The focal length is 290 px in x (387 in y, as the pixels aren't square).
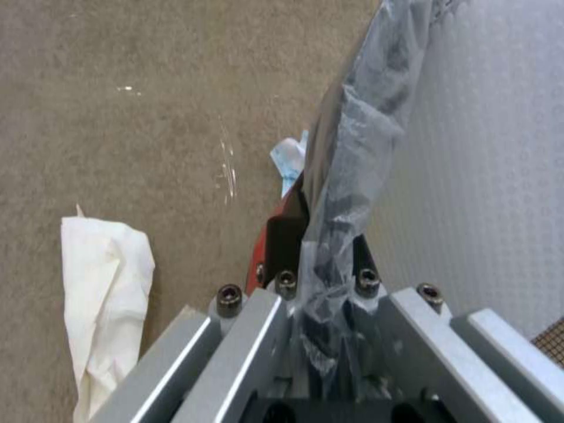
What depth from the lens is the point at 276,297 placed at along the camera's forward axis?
0.089 m

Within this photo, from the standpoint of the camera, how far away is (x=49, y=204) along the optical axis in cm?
35.6

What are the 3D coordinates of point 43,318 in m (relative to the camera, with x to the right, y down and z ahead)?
(-0.264, 0.089, 0.314)

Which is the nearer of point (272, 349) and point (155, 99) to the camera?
point (272, 349)

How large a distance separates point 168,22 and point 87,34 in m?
0.126

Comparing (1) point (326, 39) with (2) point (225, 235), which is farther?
(1) point (326, 39)

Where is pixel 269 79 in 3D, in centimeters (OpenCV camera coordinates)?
(-2.2, -17.1, 49.6)

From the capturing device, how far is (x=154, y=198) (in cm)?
38.5

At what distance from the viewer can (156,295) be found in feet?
1.134

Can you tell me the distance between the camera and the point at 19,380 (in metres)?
0.292

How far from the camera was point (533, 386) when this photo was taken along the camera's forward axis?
62mm

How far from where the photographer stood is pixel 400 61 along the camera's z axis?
111 mm

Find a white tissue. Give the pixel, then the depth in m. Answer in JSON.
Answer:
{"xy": [106, 294], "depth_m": 0.292}

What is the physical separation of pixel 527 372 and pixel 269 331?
2.38 inches

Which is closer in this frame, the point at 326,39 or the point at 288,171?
the point at 288,171

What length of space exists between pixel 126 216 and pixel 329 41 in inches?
16.98

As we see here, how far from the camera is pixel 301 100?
19.41 inches

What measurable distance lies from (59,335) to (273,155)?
0.300 metres
